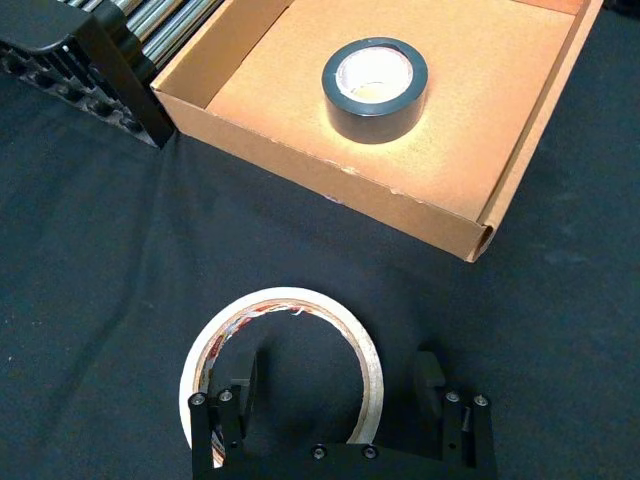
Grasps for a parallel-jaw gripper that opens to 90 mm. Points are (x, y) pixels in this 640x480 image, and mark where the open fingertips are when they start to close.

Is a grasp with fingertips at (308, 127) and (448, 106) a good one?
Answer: Yes

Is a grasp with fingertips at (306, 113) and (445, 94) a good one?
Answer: Yes

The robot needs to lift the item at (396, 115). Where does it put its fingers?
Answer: [[309, 103], [442, 97]]

